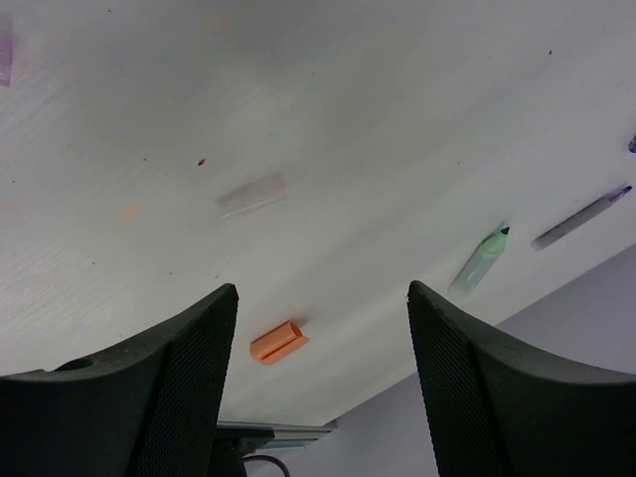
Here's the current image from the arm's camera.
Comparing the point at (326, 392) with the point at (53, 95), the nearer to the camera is the point at (53, 95).
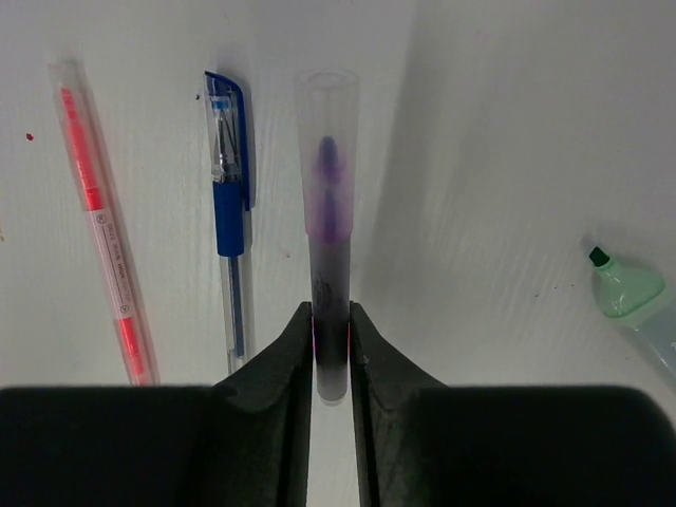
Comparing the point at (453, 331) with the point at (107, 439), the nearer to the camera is the point at (107, 439).
